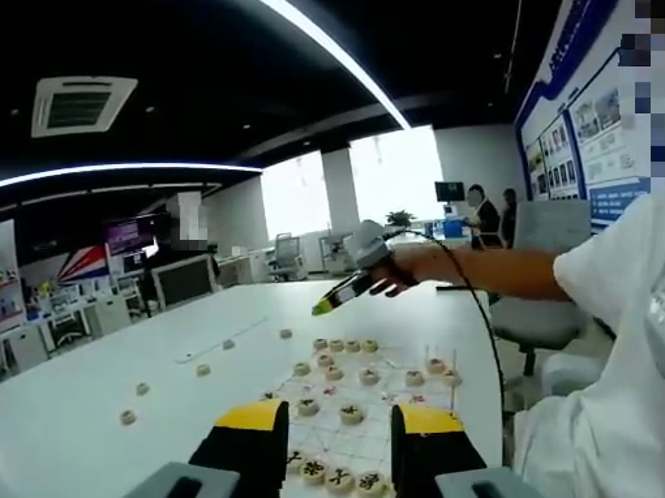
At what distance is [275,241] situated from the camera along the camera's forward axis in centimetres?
452.6

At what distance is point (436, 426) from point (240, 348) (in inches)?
21.35

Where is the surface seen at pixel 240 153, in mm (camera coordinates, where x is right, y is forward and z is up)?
(-1751, 4904, 1883)

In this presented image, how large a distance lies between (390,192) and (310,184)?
164.5 cm

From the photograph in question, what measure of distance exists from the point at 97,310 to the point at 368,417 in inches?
124.50

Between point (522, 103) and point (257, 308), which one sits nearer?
point (257, 308)

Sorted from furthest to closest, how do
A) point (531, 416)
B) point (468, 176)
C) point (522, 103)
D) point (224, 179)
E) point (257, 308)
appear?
point (224, 179) > point (468, 176) > point (522, 103) > point (257, 308) > point (531, 416)

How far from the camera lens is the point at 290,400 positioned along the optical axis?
33.3 centimetres

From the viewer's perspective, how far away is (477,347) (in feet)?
1.273

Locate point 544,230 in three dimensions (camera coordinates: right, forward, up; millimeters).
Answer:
(1054, 1081, 129)

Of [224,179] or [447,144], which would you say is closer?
[447,144]

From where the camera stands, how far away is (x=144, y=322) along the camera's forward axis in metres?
0.868

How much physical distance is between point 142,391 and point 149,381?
48 millimetres

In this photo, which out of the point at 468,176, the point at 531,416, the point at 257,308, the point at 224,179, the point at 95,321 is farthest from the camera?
the point at 224,179

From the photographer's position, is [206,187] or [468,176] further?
[206,187]

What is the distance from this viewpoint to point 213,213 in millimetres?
6623

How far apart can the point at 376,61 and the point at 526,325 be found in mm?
3029

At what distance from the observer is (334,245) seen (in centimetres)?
488.6

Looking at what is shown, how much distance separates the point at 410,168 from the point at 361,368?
15.385ft

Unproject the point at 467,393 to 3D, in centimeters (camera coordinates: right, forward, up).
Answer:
(17.1, 28.1, -17.5)

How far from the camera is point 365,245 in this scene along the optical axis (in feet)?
1.586

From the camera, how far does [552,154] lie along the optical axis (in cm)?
234.6

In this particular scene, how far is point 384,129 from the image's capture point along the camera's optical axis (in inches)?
183.25
